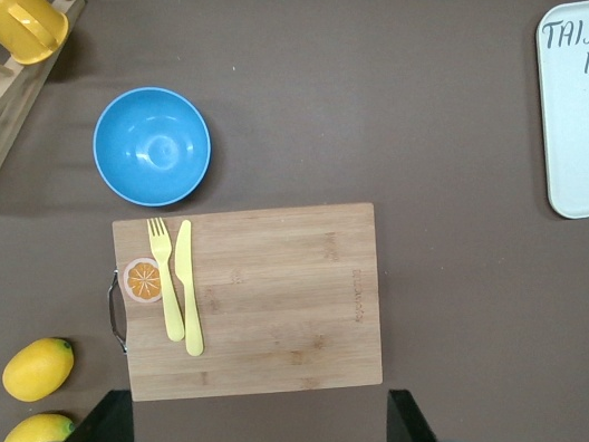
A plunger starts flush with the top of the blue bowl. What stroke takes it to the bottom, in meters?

0.04

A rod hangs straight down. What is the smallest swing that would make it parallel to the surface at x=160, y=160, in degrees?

88

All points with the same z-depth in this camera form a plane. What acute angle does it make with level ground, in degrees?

3

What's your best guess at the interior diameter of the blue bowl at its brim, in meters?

0.12

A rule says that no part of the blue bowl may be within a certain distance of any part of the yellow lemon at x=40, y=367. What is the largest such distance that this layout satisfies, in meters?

0.20

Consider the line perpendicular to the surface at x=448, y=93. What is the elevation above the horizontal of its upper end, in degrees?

90

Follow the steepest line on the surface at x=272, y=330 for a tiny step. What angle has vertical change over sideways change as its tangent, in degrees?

1

